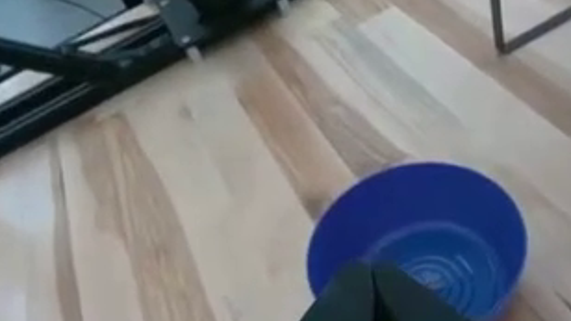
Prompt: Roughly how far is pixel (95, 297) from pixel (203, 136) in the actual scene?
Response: Pixel (95, 297) and pixel (203, 136) sit about 0.168m from each other.

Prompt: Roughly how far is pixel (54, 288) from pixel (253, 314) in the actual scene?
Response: Pixel (54, 288) and pixel (253, 314) sit about 0.178m from each other.

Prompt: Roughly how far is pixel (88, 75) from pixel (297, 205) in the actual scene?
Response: Pixel (88, 75) and pixel (297, 205) sit about 0.311m from each other.

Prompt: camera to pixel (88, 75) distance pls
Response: Pixel (88, 75) is at a depth of 0.631m.

